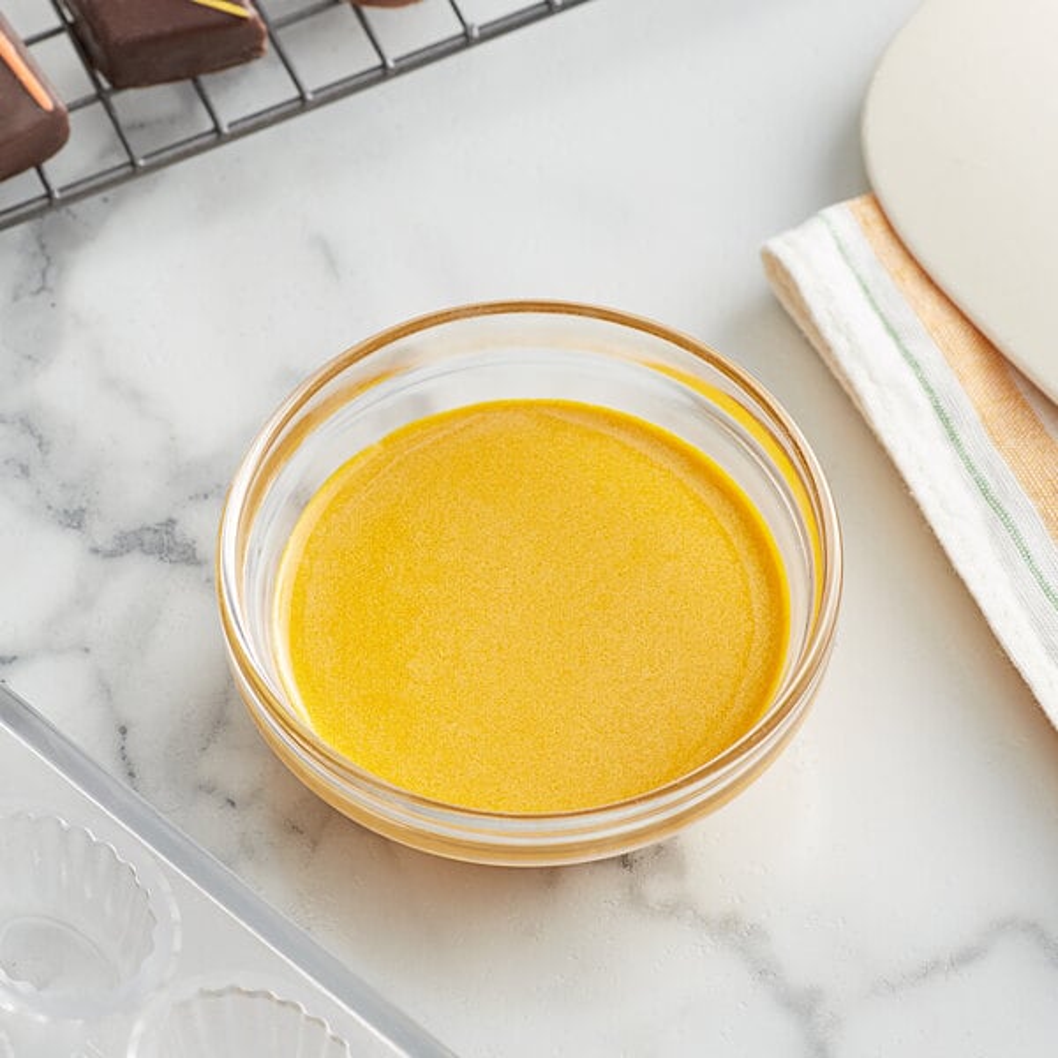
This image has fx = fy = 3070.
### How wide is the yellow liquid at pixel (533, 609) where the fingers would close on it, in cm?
7.4

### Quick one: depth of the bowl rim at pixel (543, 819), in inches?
16.3

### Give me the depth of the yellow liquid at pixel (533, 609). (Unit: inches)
17.6

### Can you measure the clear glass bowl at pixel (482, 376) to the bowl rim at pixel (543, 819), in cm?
8.7

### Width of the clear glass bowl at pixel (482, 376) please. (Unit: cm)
9.2

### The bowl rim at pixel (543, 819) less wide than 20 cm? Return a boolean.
true

